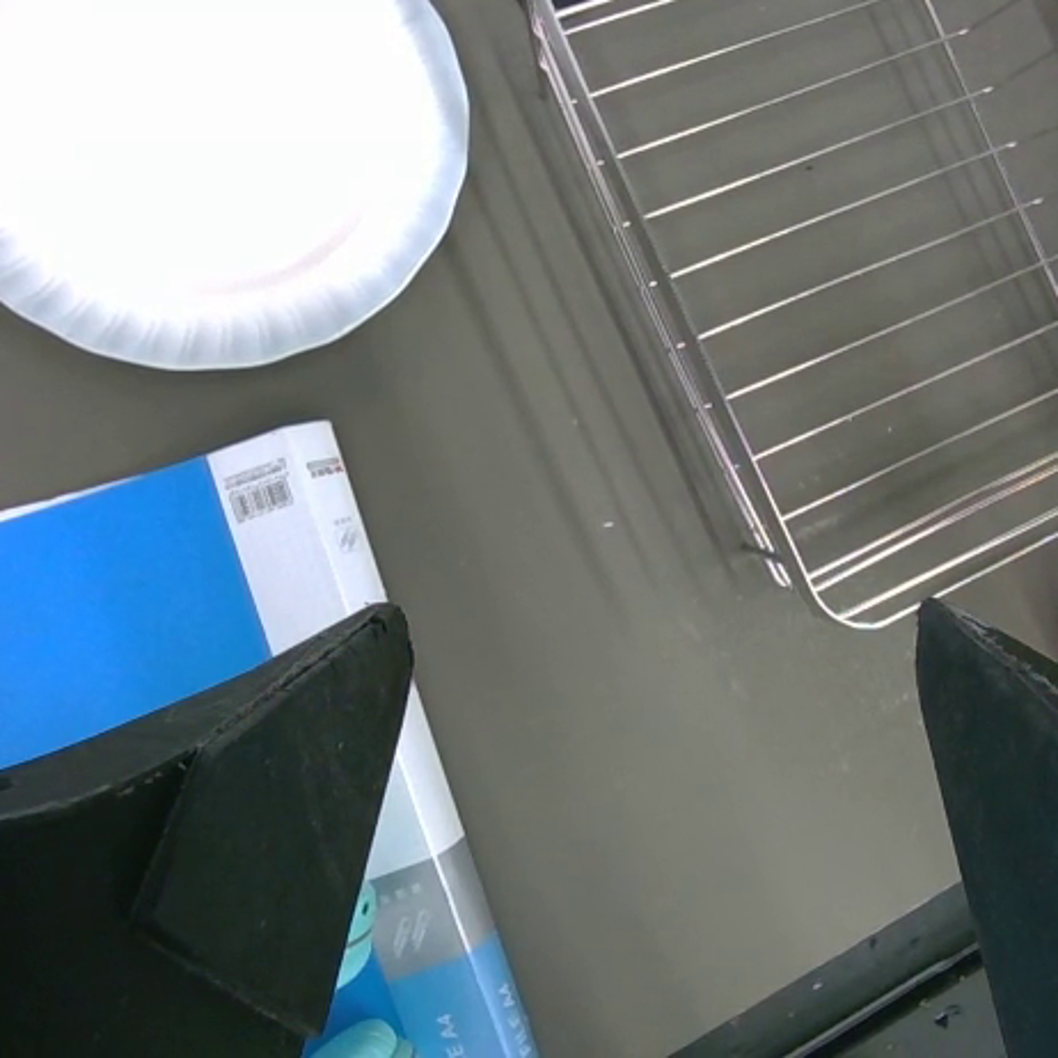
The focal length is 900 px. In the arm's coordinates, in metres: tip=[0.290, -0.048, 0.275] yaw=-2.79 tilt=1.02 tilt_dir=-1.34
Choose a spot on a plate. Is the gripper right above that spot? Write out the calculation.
Plate: pixel (195, 163)
Spot straight below the gripper: (561, 634)
Error right in the image ≈ -0.158 m
Error up in the image ≈ 0.196 m
Image right, in the arm's axes = (cos(yaw), sin(yaw)) = (cos(-2.79), sin(-2.79)) = (-0.939, -0.344)
Image up, in the arm's axes = (-sin(yaw), cos(yaw)) = (0.344, -0.939)
Move = error right × image right + error up × image up = -0.158 × (-0.939, -0.344) + 0.196 × (0.344, -0.939) = (0.216, -0.130) m
Goal = tip + move = (0.290, -0.048) + (0.216, -0.130) = (0.506, -0.178) m
Length of the move = √(0.216² + (-0.130)²) = 0.252 m
Lined up (within 0.02 m)? 0.252 ≥ 0.02, so no
